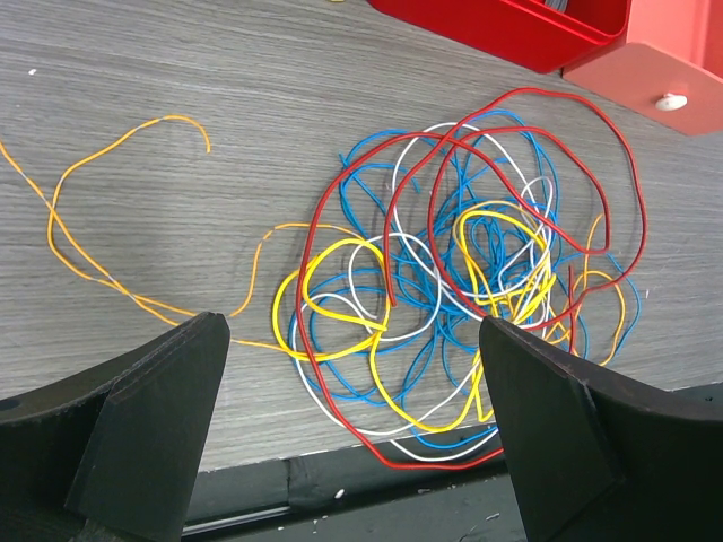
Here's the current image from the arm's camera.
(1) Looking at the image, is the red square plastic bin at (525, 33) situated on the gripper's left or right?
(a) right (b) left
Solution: a
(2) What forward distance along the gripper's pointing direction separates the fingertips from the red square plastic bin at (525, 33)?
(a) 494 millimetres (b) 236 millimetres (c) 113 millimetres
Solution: b
